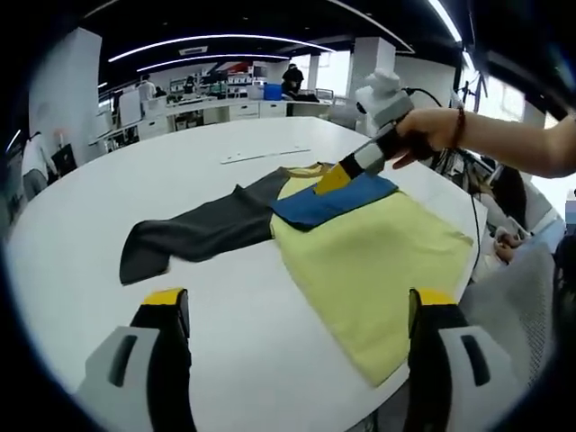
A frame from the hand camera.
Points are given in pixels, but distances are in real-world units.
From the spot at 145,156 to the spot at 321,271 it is 73 cm.
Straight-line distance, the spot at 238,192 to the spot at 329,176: 19 cm.
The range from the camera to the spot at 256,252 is 25 cm.
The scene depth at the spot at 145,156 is 53 cm.
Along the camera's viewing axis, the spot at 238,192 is 35 cm out.
